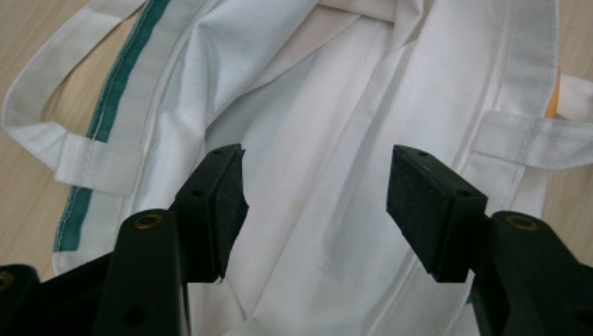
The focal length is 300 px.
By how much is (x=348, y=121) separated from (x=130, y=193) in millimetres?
142

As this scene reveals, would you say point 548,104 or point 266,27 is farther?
point 266,27

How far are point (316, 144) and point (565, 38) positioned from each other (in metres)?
0.184

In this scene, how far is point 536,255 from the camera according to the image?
6.2cm

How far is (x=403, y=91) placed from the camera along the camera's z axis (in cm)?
18.2

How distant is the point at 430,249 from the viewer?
0.085 m

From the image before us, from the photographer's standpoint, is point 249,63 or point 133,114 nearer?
point 133,114

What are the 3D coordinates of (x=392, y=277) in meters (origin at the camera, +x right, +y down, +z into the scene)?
(0.052, 0.060, 0.165)

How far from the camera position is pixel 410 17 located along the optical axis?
193 mm

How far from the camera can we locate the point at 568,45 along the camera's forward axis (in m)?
0.204

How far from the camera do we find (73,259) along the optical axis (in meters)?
0.144

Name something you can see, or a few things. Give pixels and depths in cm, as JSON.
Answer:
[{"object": "stitched strap", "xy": [532, 140], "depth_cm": 14.4}]

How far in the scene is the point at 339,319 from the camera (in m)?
0.175

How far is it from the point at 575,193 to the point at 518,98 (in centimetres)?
8.3

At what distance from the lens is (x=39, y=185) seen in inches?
9.15

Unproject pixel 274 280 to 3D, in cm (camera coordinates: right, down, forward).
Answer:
(-1.4, 7.2, 19.4)

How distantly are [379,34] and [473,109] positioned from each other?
9.1cm

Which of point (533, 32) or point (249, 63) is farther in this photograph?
point (249, 63)
